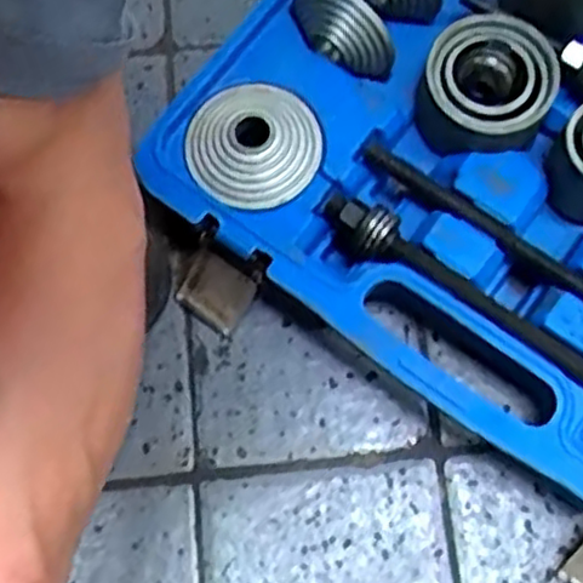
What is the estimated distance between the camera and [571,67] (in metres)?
0.539

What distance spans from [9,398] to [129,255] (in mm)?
75

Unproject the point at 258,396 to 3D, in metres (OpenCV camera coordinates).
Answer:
(-0.022, 0.070, 0.543)

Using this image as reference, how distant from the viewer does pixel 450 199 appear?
534mm

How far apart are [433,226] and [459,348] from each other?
82 millimetres

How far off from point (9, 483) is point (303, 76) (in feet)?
1.146

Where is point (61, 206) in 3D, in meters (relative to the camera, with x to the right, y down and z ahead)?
(-0.092, -0.034, 0.333)

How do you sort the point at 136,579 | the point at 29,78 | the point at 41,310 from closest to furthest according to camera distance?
1. the point at 29,78
2. the point at 41,310
3. the point at 136,579

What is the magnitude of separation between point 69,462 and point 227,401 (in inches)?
9.00

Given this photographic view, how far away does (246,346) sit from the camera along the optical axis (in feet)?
1.815

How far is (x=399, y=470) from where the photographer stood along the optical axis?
525 millimetres

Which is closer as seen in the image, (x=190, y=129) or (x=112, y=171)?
(x=112, y=171)

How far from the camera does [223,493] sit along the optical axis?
525mm

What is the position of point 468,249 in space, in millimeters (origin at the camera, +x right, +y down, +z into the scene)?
(112, -27, 525)

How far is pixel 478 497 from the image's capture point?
0.517 metres

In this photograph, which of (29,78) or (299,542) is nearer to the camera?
(29,78)

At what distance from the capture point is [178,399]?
1.778ft

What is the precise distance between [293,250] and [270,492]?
0.508 ft

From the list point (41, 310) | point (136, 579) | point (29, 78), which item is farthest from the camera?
point (136, 579)

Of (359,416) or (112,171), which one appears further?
(359,416)

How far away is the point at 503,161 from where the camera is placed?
21.46 inches

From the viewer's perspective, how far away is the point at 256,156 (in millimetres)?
524

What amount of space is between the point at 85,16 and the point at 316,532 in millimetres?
348
